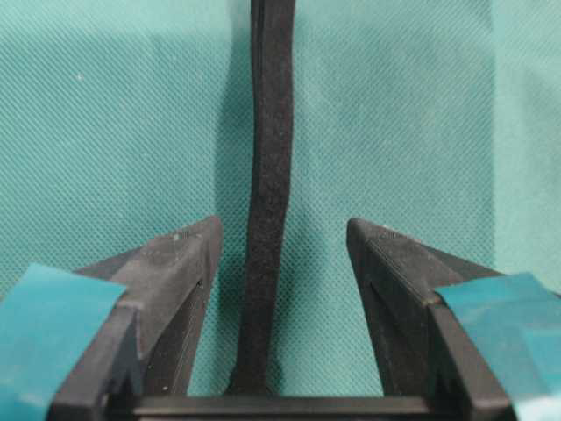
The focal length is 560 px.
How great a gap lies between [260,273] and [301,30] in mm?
75

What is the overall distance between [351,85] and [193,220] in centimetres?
6.3

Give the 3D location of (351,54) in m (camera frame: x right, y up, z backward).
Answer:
(0.024, 0.047, -0.171)

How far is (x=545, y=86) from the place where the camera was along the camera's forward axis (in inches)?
6.89

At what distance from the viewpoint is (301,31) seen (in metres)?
0.17

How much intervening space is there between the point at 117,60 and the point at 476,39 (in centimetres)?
11.0

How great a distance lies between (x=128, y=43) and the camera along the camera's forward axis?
163mm

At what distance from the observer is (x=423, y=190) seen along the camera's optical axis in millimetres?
169

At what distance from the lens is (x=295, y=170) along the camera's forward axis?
0.17m

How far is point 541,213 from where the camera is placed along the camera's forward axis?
0.17m

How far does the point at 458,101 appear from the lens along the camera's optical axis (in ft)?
0.56

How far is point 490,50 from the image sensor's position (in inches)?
6.88

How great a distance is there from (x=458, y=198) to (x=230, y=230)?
70 mm

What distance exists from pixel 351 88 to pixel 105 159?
0.249 ft

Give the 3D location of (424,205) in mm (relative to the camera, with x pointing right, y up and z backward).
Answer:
(46, 0, -168)

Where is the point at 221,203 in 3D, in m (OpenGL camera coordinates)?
(-0.015, 0.001, -0.160)

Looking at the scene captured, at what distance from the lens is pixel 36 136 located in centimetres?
15.9

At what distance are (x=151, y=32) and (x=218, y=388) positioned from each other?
4.30 inches
